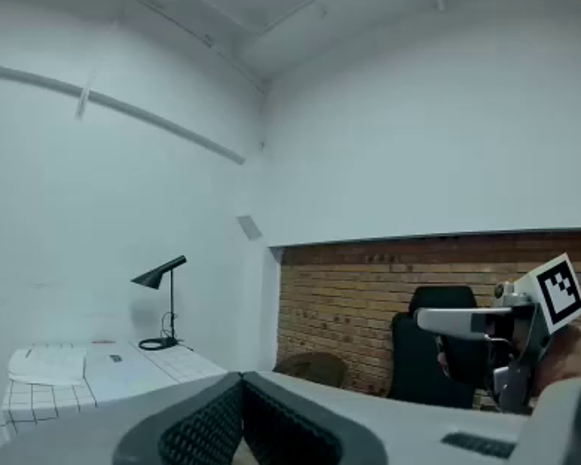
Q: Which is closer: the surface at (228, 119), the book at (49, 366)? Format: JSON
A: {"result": "book at (49, 366)"}
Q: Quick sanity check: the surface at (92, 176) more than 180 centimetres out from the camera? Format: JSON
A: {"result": false}
